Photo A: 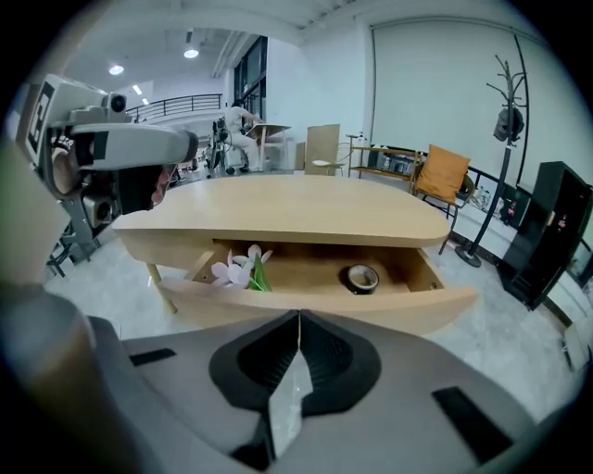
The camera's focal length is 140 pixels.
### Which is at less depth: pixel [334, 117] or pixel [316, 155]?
pixel [334, 117]

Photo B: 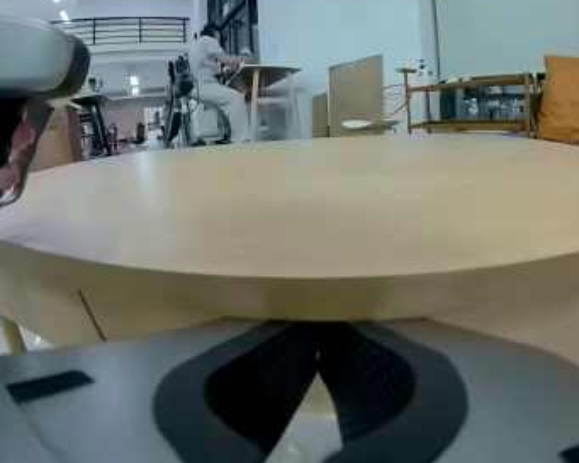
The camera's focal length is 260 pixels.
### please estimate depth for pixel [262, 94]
2.55 m

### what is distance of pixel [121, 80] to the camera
4.79 m

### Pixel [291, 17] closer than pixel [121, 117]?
yep

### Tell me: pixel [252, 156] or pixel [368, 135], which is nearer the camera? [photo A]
pixel [368, 135]

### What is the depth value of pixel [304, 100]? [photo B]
2.48 m

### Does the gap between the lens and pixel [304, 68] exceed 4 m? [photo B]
nope

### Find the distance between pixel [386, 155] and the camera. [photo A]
1.48 m

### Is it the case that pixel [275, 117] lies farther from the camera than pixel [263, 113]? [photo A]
nope

